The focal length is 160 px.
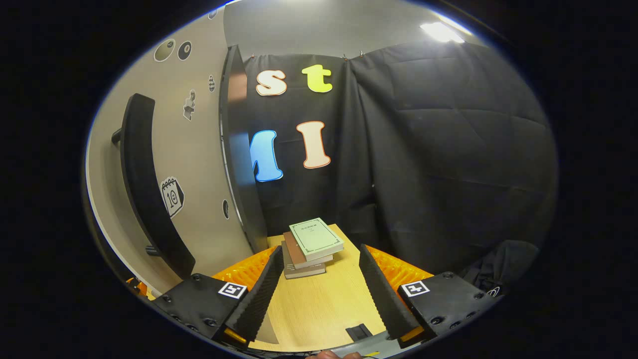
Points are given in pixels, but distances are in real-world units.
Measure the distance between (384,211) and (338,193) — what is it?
1.065 feet

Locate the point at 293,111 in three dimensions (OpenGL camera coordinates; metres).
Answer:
(-0.156, 0.474, -0.837)

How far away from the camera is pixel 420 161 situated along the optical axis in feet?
2.077

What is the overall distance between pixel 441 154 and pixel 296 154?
2.461 feet

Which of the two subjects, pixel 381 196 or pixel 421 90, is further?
pixel 381 196

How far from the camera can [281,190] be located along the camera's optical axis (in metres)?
0.894

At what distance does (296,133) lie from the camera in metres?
0.868

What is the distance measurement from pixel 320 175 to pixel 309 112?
444 millimetres

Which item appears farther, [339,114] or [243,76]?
[339,114]

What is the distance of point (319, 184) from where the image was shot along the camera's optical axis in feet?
3.169

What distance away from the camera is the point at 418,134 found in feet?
2.011

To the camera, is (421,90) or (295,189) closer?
(421,90)

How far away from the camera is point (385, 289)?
2.75 inches

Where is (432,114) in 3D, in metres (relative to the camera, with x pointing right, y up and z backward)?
(0.511, 0.351, -0.529)

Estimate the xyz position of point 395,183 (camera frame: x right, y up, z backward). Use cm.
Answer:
(38.2, -0.3, -75.4)

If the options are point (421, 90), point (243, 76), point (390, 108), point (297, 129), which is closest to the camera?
point (243, 76)

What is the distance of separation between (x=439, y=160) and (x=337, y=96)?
75.2cm

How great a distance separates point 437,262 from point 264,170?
3.547ft

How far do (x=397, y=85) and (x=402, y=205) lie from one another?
0.723 metres

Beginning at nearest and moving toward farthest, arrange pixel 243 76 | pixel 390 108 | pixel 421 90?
pixel 243 76 → pixel 421 90 → pixel 390 108

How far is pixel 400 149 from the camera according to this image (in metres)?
0.702

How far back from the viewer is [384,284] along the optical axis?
0.074 meters

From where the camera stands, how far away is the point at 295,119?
85.1 cm
